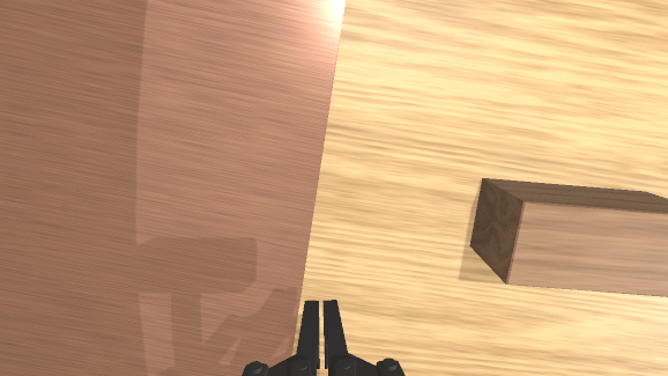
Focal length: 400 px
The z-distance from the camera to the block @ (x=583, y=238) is twenty-three centimetres.
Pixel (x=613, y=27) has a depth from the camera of twenty-five centimetres.
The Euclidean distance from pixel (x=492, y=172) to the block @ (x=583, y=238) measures seven centimetres.
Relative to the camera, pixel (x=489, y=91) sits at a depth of twenty-six centimetres.
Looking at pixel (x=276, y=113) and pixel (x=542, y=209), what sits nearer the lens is pixel (x=542, y=209).
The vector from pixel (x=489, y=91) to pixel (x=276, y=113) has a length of fourteen centimetres.
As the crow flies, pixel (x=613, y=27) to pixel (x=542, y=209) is thirteen centimetres.
